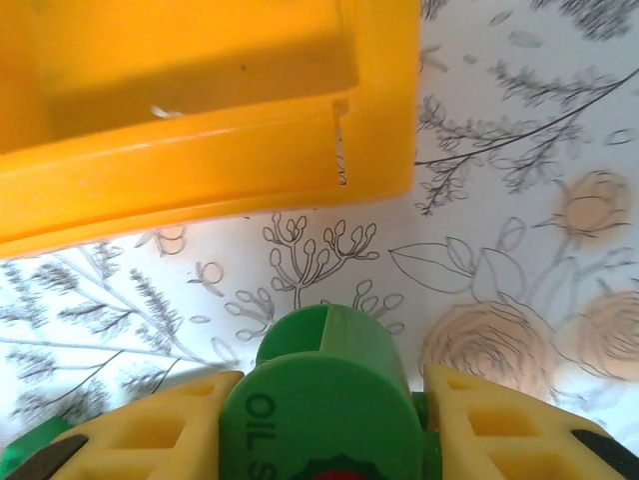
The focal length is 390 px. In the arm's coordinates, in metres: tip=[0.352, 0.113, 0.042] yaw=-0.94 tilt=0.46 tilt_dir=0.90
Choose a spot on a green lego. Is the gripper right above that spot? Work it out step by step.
Green lego: pixel (339, 341)
Spot straight below the gripper: (327, 388)
Error right in the image ≈ 0.005 m
Error up in the image ≈ 0.015 m
Image right, in the arm's axes = (cos(yaw), sin(yaw)) = (cos(-0.94), sin(-0.94)) = (0.590, -0.808)
Image up, in the arm's axes = (-sin(yaw), cos(yaw)) = (0.808, 0.590)
Move = error right · image right + error up · image up = 0.005 · (0.590, -0.808) + 0.015 · (0.808, 0.590) = (0.015, 0.005) m
Goal = tip + move = (0.352, 0.113) + (0.015, 0.005) = (0.367, 0.118) m
Distance to move = √(0.015² + 0.005²) = 0.016 m
Lined up (within 0.02 m)? 0.016 < 0.02, so yes
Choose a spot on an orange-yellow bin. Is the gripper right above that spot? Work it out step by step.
Orange-yellow bin: pixel (201, 170)
Spot straight below the gripper: (327, 388)
Error right in the image ≈ -0.026 m
Error up in the image ≈ 0.051 m
Image right, in the arm's axes = (cos(yaw), sin(yaw)) = (cos(-0.94), sin(-0.94)) = (0.590, -0.808)
Image up, in the arm's axes = (-sin(yaw), cos(yaw)) = (0.808, 0.590)
Move = error right · image right + error up · image up = -0.026 · (0.590, -0.808) + 0.051 · (0.808, 0.590) = (0.026, 0.051) m
Goal = tip + move = (0.352, 0.113) + (0.026, 0.051) = (0.378, 0.164) m
Distance to move = √(0.026² + 0.051²) = 0.057 m
Lined up (within 0.02 m)? 0.057 ≥ 0.02, so no
